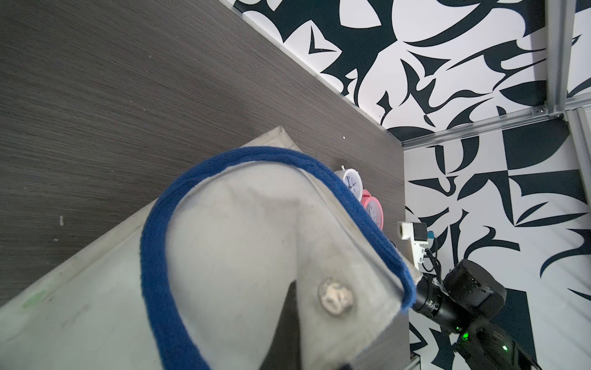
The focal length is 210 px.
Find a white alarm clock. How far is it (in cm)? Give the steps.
Location: (347, 175)
Edges: (341, 166), (362, 191)
Apparent size = sqrt((362 - 341)^2 + (191 - 166)^2) = 33 px
Actual size: about 8.6 cm
Distance from the camera = focal length * actual size / apparent size = 210 * 8.6 / 33 = 54.7 cm
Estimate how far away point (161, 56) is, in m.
0.30
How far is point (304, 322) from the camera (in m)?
0.07
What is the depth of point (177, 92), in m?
0.30
